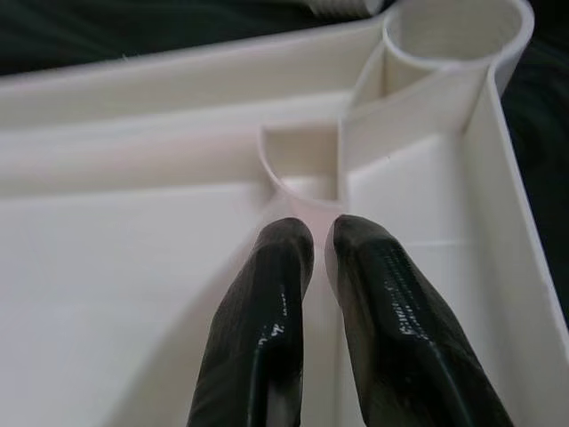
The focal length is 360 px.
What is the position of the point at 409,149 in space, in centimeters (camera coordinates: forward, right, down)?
(15.4, 5.2, -2.8)

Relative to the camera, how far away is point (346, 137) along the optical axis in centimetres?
15.0

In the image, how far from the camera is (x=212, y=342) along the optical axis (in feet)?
0.204

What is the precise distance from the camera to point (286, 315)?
0.200 feet

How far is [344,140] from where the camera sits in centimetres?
14.9

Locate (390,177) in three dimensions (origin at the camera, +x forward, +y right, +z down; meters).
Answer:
(0.149, 0.042, -0.015)

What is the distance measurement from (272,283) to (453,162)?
11.3 cm

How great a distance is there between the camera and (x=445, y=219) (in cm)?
13.4

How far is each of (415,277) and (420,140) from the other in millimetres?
104

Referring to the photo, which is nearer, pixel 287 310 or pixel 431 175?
pixel 287 310

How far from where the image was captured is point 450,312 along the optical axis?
6.2 cm

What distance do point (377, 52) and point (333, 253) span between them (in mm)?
108

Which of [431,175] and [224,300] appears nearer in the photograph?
[224,300]

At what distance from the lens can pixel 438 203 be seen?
139 mm

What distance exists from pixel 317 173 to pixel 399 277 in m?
0.097

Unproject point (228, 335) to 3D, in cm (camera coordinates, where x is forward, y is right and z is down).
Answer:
(6.0, -1.0, 2.1)

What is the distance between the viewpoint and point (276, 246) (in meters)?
0.075

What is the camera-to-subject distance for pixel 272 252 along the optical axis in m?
0.073

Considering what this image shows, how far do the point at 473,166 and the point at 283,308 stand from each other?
0.117 m

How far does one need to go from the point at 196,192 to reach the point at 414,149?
0.103m
